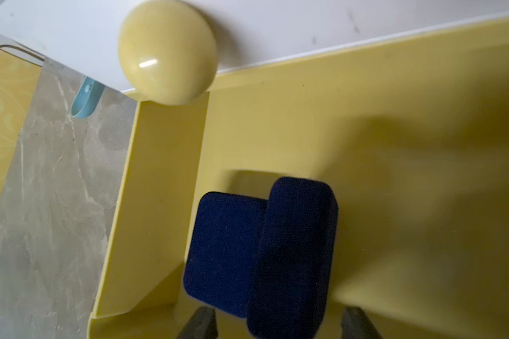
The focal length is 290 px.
With respect to the gripper tips, the lateral displacement of the navy brooch box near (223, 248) is 2.8 cm left.
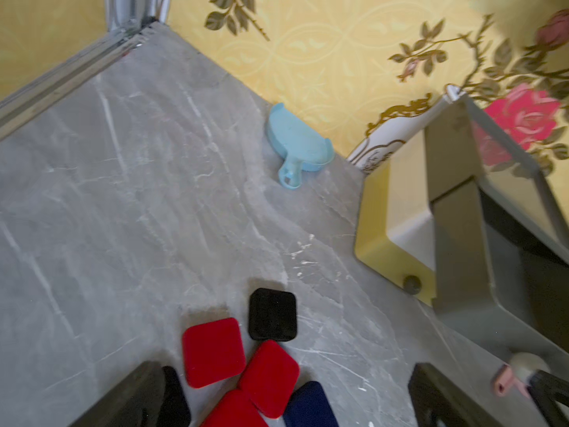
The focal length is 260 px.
With respect to the gripper tips, the lateral displacement of the red box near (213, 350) is 7.0 cm left.
